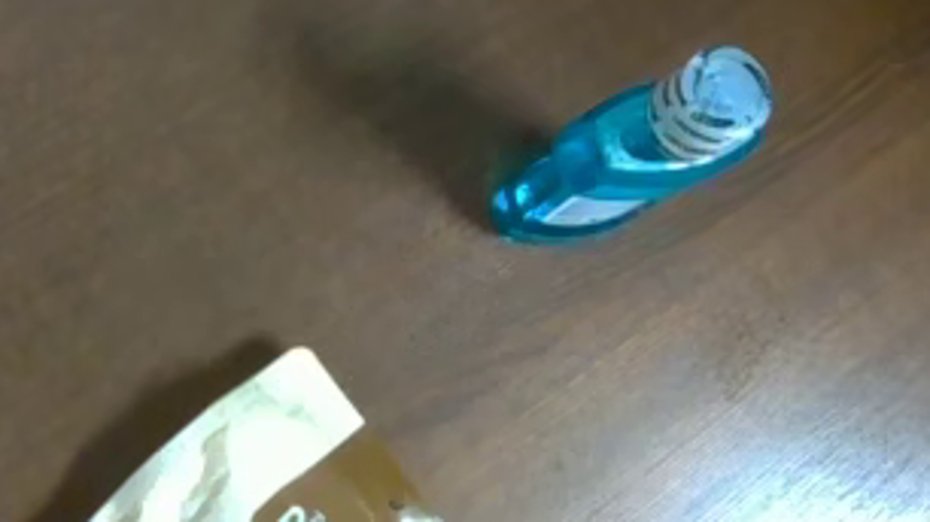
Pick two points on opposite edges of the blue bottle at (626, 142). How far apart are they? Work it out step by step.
Actual span ≈ 4.3 cm
Endpoints: (605, 101), (657, 201)
Span in the image = √((657 − 605)² + (201 − 101)²) = 113 px
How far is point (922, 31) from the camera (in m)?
0.555
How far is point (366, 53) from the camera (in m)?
0.476
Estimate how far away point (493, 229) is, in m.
0.472
